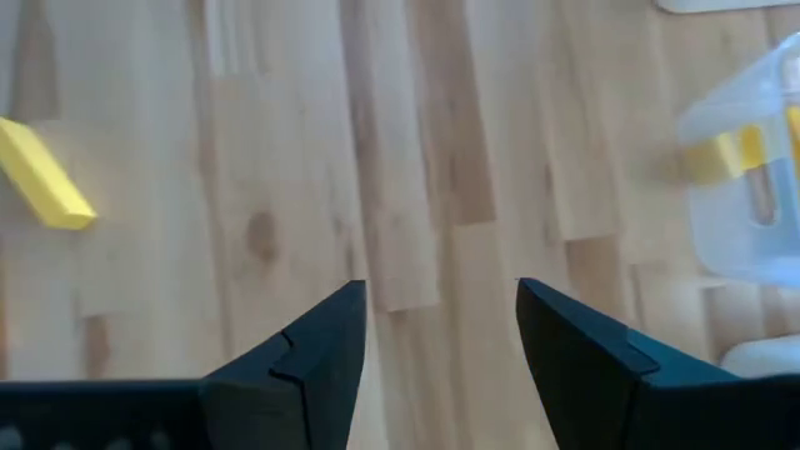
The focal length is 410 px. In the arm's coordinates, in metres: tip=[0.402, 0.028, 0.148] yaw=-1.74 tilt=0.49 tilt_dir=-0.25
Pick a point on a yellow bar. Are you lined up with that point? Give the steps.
Yellow bar: at (54, 198)
Going straight down, the gripper lands at: (413, 284)
Gap right in the image ~ -0.208 m
Gap up in the image ~ 0.049 m
Image right, in the arm's axes = (cos(yaw), sin(yaw)) = (cos(-1.74), sin(-1.74)) = (-0.168, -0.986)
Image up, in the arm's axes = (-sin(yaw), cos(yaw)) = (0.986, -0.168)
Move = gap right * image right + gap up * image up = -0.208 * (-0.168, -0.986) + 0.049 * (0.986, -0.168) = (0.083, 0.197) m
Target = tip + move = (0.402, 0.028) + (0.083, 0.197) = (0.485, 0.225) m
Distance to move = sqrt(0.083**2 + 0.197**2) = 0.214 m
Lined up (within 0.02 m)? 0.214 >= 0.02, so no
